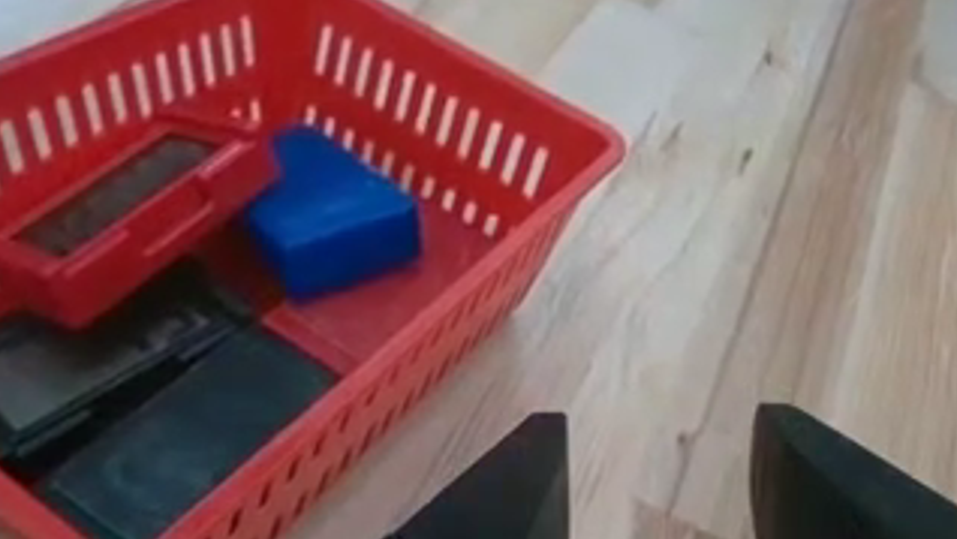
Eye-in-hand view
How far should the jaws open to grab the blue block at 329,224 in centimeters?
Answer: 3.5 cm
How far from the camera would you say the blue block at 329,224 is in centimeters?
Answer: 22.8 cm
